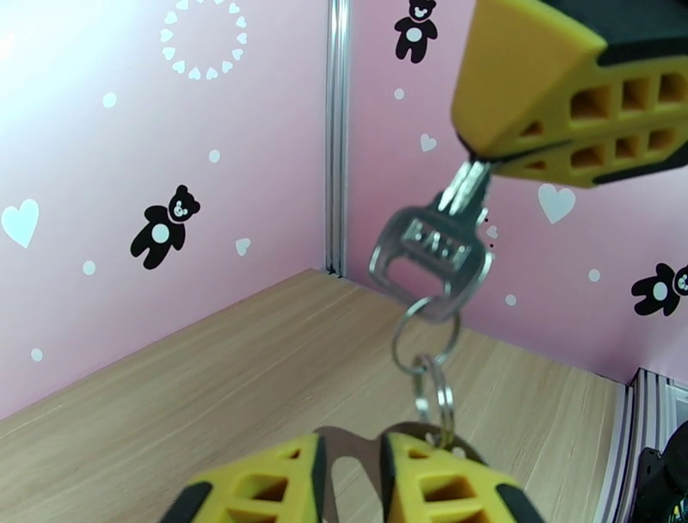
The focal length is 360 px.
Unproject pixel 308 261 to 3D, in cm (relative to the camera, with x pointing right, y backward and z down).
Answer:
(-10.1, -83.8, -1.6)

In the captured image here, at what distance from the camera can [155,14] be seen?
387mm

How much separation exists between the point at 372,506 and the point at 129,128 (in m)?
0.598

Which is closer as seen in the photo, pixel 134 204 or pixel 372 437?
pixel 372 437

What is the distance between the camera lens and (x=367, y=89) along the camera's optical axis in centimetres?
69.4

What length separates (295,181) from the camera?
2.441 feet

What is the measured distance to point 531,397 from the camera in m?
0.446

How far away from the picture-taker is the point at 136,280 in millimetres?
512

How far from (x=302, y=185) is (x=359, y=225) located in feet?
0.526

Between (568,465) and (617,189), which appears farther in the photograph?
(617,189)

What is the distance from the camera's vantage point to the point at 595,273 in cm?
50.3

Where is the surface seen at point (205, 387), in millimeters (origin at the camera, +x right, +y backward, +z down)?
(-211, -465, 170)

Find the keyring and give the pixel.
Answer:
(424, 365)

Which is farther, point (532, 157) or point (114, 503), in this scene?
point (114, 503)

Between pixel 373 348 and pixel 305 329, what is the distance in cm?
12.5

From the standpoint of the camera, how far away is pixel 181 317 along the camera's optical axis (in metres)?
0.599

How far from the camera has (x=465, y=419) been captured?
1.381ft

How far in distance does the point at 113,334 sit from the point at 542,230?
746 millimetres
